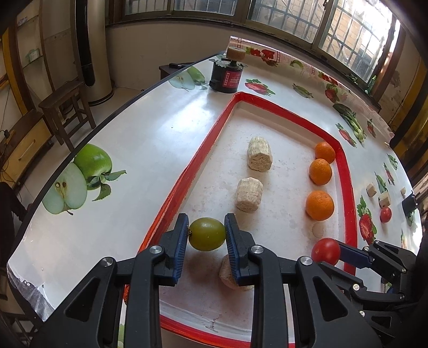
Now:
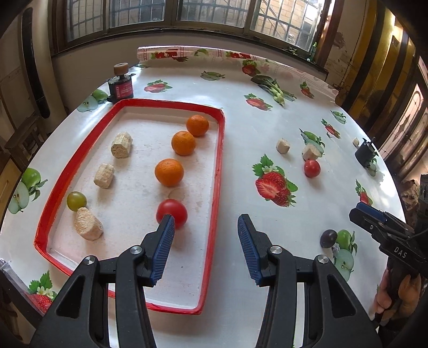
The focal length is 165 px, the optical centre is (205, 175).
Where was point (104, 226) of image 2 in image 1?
hidden
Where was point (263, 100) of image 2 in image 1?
[349, 134]
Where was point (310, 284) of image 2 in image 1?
on the gripper
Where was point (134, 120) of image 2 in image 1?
[255, 122]
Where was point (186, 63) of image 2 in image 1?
[275, 69]
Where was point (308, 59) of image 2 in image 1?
[366, 91]
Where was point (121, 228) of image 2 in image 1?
hidden
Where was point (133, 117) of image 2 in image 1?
[252, 118]
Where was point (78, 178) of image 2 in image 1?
[194, 185]
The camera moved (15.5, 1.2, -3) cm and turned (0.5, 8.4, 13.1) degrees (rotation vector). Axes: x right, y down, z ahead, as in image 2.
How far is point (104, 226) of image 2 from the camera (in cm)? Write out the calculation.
In image 1: hidden, so can't triangulate
Depth ≈ 16.1 cm
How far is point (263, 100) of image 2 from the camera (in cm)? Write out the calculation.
In image 1: (349, 134)
Lens distortion: too large to triangulate
Depth ≈ 40.7 cm
